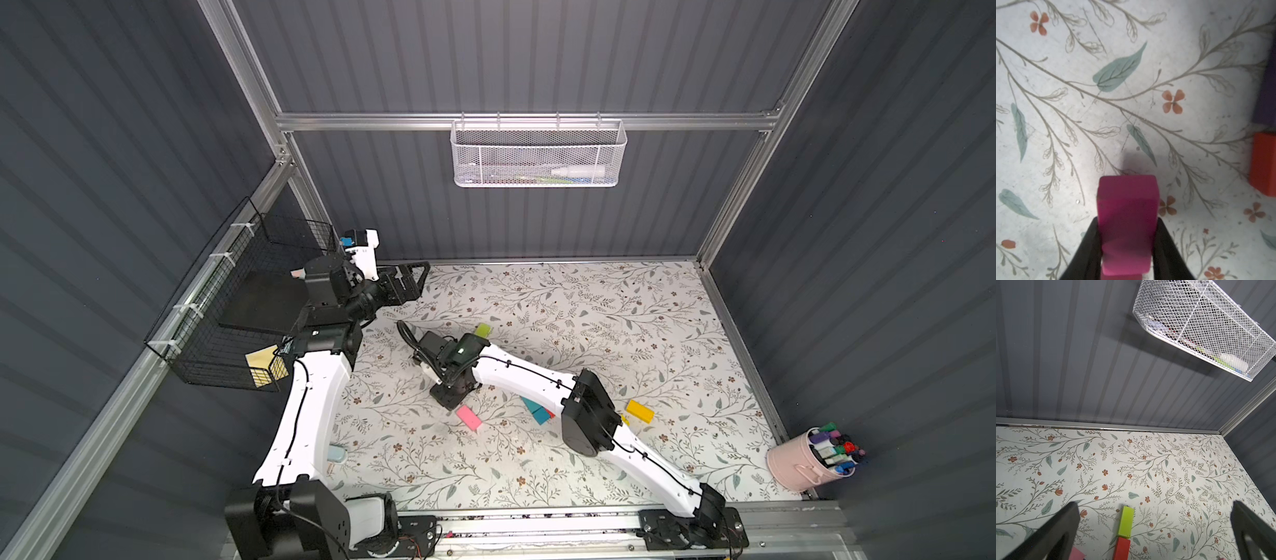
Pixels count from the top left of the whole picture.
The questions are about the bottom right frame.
how far left right up down to get on the lime block at (1126,521)
I need it in mm. Roughly is fine. Tell me briefly. -> 65mm left and 286mm down.
How much more forward travel do the fingers need to be level with the lime block at (1126,521), in mm? Roughly is fine. Tell me briefly. -> 171mm.
